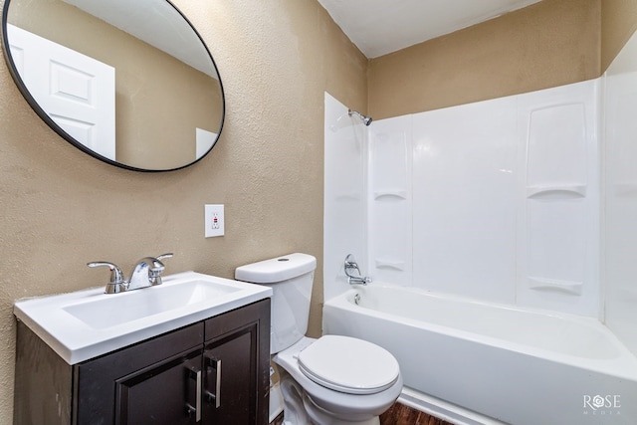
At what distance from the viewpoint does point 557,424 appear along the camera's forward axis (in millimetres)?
1243

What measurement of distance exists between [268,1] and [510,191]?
75.7 inches

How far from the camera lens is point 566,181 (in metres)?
1.75

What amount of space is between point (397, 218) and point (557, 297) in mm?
1149

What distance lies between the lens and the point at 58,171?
0.78 metres

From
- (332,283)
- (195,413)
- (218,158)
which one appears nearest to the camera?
(195,413)

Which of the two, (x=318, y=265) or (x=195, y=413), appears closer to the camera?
(x=195, y=413)

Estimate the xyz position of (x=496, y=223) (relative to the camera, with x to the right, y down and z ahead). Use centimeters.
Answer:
(126, 8, 194)

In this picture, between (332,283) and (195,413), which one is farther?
(332,283)

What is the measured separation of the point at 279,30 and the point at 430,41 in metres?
1.39

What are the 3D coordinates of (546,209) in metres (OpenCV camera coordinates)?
(1.51, -0.02, 1.80)

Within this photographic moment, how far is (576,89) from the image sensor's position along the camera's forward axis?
1719 mm

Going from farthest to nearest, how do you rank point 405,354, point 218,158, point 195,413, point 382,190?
point 382,190 > point 405,354 > point 218,158 > point 195,413

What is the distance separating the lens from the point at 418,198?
2232 mm

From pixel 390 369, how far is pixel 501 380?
2.14ft

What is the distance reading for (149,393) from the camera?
0.59m

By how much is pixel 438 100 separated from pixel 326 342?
198 centimetres

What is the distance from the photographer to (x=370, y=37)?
2213 millimetres

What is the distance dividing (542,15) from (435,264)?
1855 mm

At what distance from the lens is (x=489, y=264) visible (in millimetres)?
1957

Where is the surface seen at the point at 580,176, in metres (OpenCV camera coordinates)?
(1.65, -0.22, 1.71)

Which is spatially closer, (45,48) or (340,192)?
(45,48)

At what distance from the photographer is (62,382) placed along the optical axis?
0.53m
